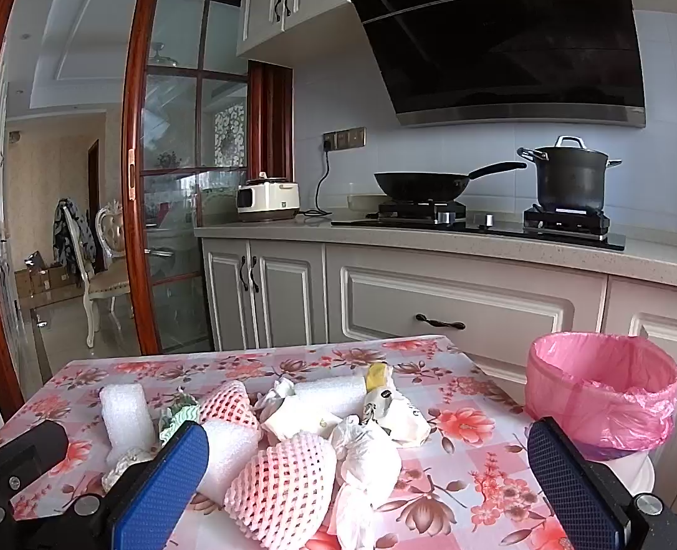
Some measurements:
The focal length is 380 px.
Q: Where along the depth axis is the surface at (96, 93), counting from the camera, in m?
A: 3.829 meters
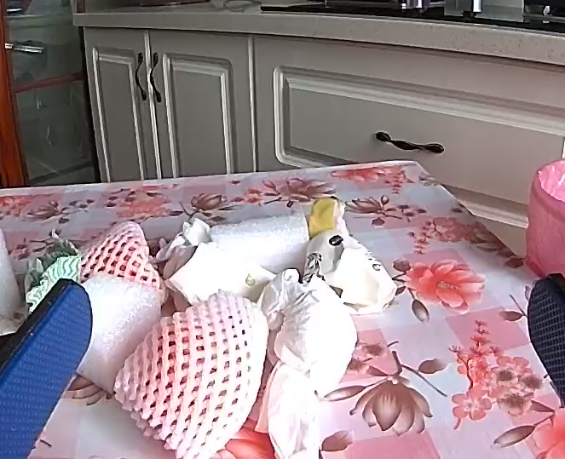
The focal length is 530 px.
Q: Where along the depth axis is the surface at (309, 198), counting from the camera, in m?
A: 0.660 meters
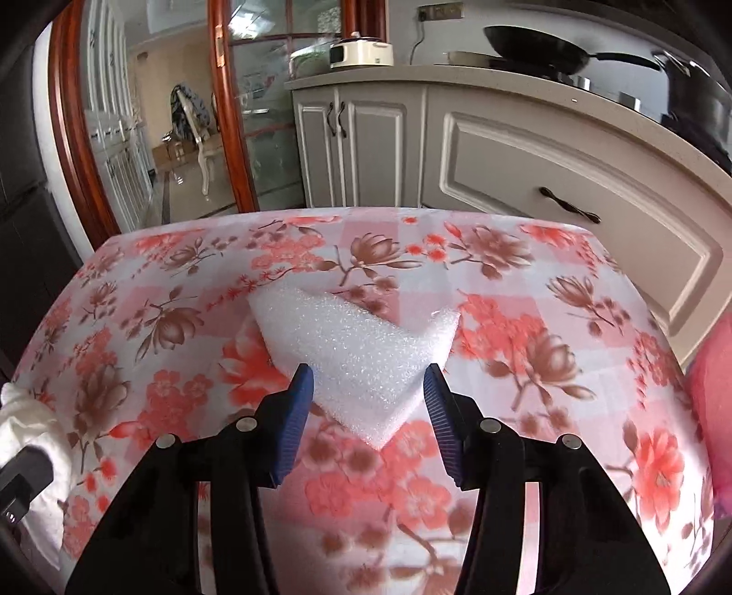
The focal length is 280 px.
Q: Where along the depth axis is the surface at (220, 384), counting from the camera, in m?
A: 0.159 meters
